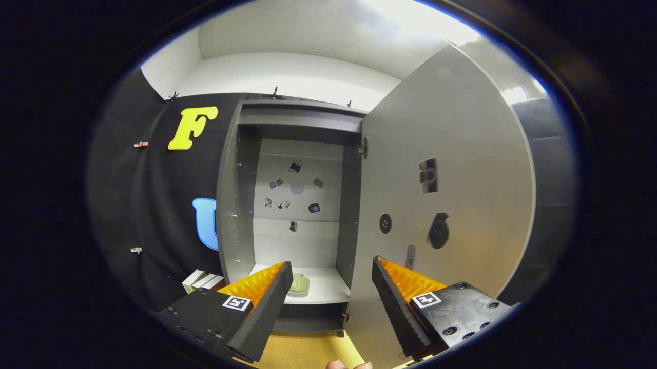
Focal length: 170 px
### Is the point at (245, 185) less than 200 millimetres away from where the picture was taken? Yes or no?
no

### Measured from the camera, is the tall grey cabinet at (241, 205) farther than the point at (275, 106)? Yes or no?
yes

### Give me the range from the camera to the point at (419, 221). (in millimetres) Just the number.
208

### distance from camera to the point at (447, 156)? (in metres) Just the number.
0.165

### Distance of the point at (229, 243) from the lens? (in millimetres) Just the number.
356

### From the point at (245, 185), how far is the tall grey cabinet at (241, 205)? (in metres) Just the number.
0.078

